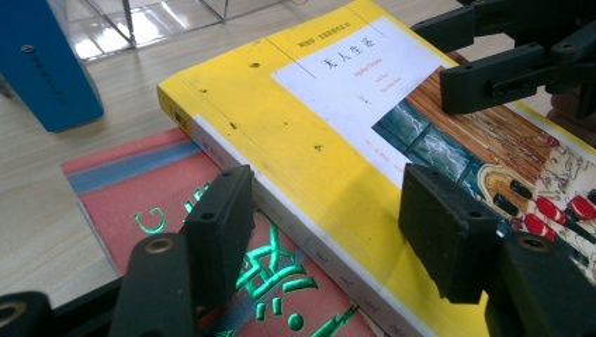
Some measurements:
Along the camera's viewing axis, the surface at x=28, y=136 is 6 inches out.
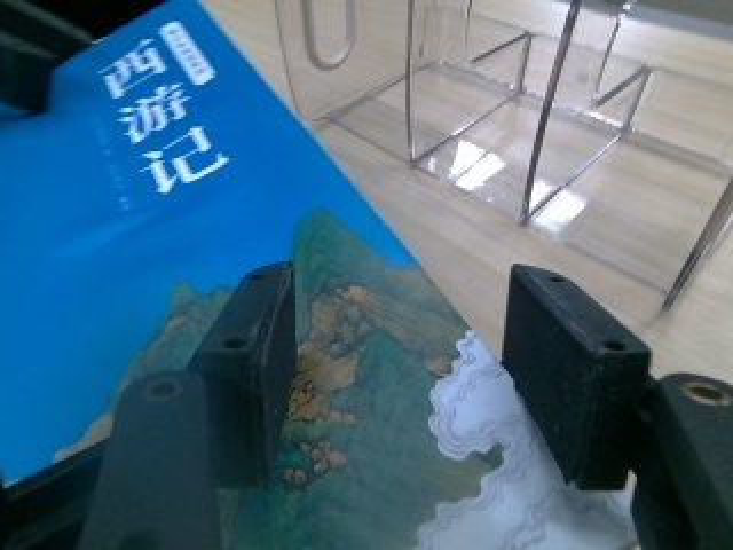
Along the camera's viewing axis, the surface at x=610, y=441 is 3 inches out.
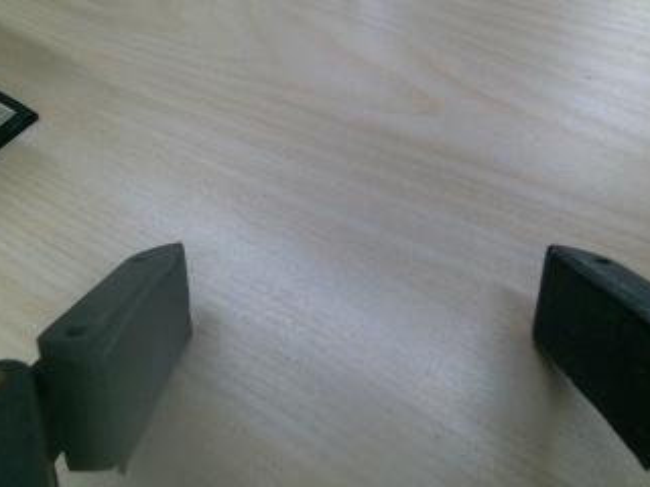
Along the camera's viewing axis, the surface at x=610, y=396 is 3 inches out.
